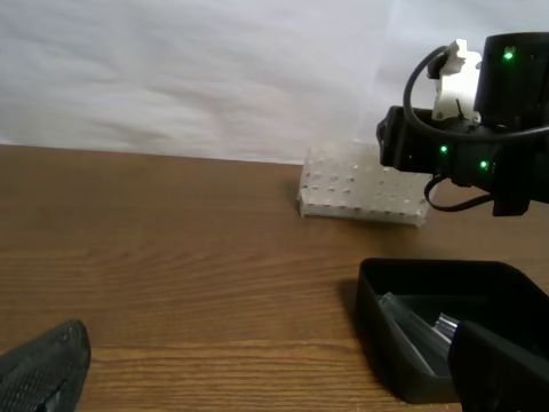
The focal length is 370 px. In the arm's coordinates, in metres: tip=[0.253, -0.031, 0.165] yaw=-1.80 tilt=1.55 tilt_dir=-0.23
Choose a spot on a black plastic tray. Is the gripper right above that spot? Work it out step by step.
Black plastic tray: pixel (488, 293)
Going straight down, the gripper lands: below the image
Error right in the image ≈ 0.249 m
Error up in the image ≈ 0.254 m
Image right, in the arm's axes = (cos(yaw), sin(yaw)) = (cos(-1.80), sin(-1.80)) = (-0.227, -0.974)
Image up, in the arm's axes = (-sin(yaw), cos(yaw)) = (0.974, -0.227)
Move = error right × image right + error up × image up = 0.249 × (-0.227, -0.974) + 0.254 × (0.974, -0.227) = (0.191, -0.300) m
Target = tip + move = (0.253, -0.031) + (0.191, -0.300) = (0.444, -0.331) m
Length of the move = √(0.191² + (-0.300)²) = 0.356 m
Lined up (within 0.02 m)? 0.356 ≥ 0.02, so no
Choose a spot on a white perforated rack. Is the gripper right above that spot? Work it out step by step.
White perforated rack: pixel (355, 189)
Going straight down, the gripper lands: below the image
Error right in the image ≈ 0.110 m
Error up in the image ≈ 0.382 m
Image right, in the arm's axes = (cos(yaw), sin(yaw)) = (cos(-1.80), sin(-1.80)) = (-0.227, -0.974)
Image up, in the arm's axes = (-sin(yaw), cos(yaw)) = (0.974, -0.227)
Move = error right × image right + error up × image up = 0.110 × (-0.227, -0.974) + 0.382 × (0.974, -0.227) = (0.347, -0.194) m
Target = tip + move = (0.253, -0.031) + (0.347, -0.194) = (0.600, -0.225) m
Length of the move = √(0.347² + (-0.194)²) = 0.398 m
Lined up (within 0.02 m)? 0.398 ≥ 0.02, so no
